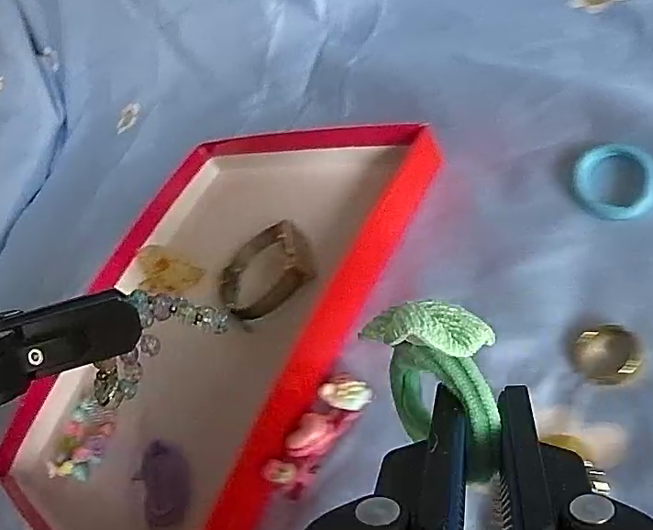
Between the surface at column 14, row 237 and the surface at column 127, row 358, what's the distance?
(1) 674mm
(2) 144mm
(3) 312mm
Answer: 1
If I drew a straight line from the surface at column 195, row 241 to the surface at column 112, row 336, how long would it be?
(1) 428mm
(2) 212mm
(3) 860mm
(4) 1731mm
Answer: 2
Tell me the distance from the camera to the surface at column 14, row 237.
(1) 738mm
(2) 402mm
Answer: 1
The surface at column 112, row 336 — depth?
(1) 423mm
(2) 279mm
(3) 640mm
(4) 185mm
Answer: 4
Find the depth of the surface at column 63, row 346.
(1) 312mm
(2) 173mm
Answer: 2
